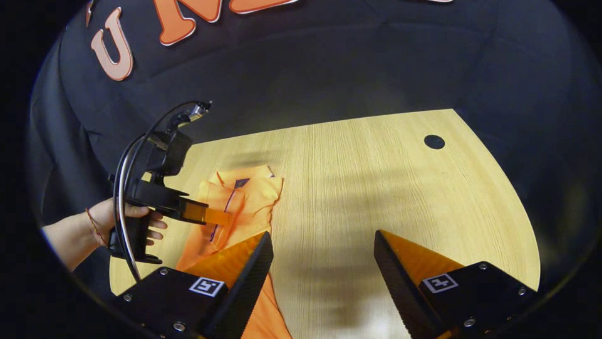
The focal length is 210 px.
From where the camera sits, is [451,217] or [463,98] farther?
[463,98]

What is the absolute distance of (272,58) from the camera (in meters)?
0.381

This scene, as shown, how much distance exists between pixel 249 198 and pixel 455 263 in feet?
1.304

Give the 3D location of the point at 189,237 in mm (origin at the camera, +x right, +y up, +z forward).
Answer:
(-252, -178, 377)

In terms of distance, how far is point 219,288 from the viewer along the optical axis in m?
0.071

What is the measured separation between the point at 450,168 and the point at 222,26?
0.608 metres

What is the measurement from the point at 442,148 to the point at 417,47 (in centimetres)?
27.2

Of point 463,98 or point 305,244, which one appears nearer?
point 305,244

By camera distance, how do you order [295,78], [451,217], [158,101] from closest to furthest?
[451,217] < [295,78] < [158,101]

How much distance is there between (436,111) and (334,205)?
0.447 meters

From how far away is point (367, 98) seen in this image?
0.469 m

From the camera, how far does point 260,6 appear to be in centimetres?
26.1

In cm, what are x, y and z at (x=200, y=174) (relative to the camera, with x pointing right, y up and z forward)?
(-29.4, -2.2, 53.6)

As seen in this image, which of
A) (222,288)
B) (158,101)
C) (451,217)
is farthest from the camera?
(158,101)

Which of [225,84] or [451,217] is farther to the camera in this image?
[225,84]

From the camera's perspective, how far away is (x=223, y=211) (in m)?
0.411

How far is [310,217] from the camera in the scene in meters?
0.364

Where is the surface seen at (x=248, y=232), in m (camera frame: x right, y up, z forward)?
(-0.103, -0.140, 0.364)

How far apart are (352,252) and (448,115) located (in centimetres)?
50.1

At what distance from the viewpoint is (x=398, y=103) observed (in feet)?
1.541

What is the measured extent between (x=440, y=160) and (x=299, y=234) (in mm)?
343

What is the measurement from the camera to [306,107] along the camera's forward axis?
1.677 ft

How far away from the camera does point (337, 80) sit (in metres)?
0.425
